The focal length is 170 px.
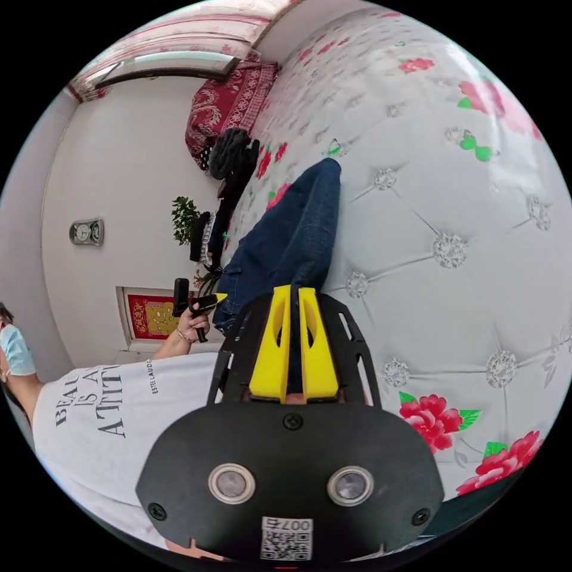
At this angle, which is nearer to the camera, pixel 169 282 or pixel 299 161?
pixel 299 161

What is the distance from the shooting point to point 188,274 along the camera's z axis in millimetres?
1995

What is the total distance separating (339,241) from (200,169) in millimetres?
2305

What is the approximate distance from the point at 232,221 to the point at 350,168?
1.062 m

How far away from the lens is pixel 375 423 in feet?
0.134

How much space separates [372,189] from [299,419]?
0.305 metres

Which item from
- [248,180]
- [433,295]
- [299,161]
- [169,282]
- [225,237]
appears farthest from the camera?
[169,282]

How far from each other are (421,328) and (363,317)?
89mm

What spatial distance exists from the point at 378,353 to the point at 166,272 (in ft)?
7.666

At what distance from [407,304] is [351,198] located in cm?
20.2

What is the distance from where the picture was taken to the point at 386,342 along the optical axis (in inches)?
7.91

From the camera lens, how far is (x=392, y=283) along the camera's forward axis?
0.654 ft

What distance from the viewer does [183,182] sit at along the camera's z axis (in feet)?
5.118

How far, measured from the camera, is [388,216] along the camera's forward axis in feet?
0.664

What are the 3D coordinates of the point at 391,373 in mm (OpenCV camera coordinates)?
(146, 112, 189)

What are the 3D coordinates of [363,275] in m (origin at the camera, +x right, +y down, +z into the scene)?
(0.118, -0.026, 0.240)

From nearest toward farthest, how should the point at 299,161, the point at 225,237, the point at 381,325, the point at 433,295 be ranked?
the point at 433,295
the point at 381,325
the point at 299,161
the point at 225,237

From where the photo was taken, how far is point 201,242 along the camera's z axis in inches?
47.39

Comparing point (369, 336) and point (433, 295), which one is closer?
point (433, 295)

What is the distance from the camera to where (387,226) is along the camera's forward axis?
8.04 inches

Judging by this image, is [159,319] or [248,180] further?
[159,319]

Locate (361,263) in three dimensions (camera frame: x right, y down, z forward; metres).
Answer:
(0.117, -0.045, 0.245)

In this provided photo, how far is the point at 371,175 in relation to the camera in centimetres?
22.0
